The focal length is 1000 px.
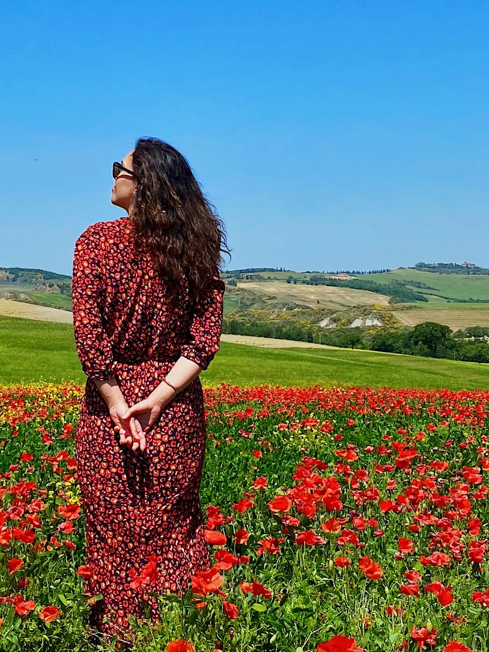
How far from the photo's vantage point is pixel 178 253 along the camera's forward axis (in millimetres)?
5655

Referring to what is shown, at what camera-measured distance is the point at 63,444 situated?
10.0m

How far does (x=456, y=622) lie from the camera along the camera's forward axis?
486 centimetres

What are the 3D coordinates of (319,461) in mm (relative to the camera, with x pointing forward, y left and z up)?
(8827, -623, -1162)

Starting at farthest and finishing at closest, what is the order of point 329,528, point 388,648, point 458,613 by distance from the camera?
point 329,528, point 458,613, point 388,648

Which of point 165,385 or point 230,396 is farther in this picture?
point 230,396

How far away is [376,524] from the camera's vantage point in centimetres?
739

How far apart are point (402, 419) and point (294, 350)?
38395mm

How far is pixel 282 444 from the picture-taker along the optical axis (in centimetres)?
1085

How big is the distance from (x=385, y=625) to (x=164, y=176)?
2632mm

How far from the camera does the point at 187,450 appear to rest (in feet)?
18.7

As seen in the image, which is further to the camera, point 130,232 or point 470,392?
point 470,392

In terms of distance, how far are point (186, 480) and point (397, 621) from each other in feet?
4.89

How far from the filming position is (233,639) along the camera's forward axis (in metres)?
4.71

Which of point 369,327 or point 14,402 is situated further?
point 369,327

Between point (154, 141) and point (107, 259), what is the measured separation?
2.39ft

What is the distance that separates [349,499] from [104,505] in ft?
9.20

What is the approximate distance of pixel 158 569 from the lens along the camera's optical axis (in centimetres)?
534

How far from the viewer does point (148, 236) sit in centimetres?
566

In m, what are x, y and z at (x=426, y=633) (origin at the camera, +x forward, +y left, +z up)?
(3.68, -0.62, -1.07)

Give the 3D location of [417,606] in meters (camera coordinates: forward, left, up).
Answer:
(5.05, -0.81, -1.34)

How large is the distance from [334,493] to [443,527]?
35.3 inches

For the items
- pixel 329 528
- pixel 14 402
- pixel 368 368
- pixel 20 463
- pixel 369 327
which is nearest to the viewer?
pixel 329 528
